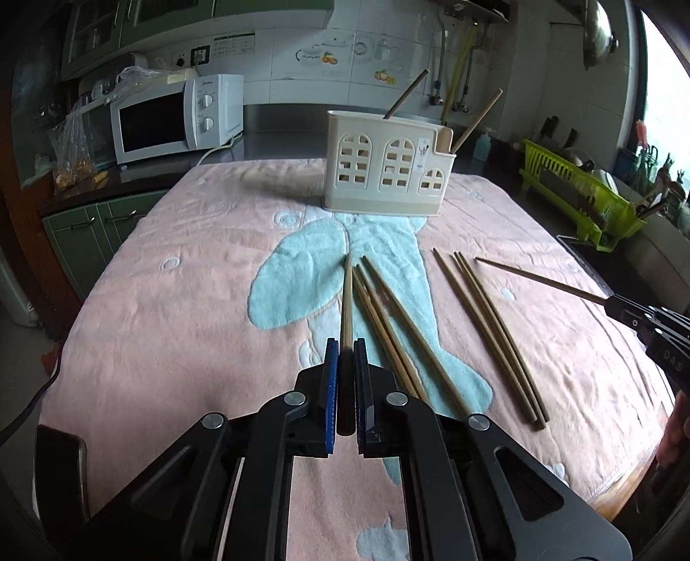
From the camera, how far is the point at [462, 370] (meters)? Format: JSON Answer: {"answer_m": 0.203}
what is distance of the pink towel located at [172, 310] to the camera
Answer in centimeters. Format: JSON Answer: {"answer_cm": 21.1}
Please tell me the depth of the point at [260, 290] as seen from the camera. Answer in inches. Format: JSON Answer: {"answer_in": 9.7}
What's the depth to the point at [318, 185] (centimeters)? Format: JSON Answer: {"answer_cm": 45.4}
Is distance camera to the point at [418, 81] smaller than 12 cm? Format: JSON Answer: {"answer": false}
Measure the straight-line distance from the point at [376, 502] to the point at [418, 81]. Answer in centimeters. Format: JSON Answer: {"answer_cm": 41.0}
